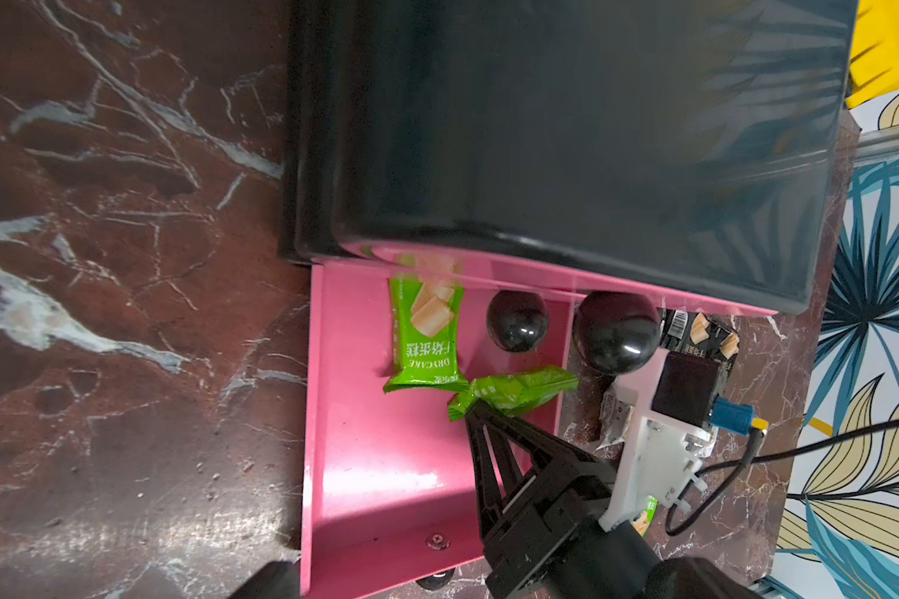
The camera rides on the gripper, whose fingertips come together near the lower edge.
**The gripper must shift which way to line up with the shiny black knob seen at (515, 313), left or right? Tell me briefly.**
Right, I think.

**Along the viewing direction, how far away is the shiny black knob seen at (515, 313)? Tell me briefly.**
It's 7.3 inches away.

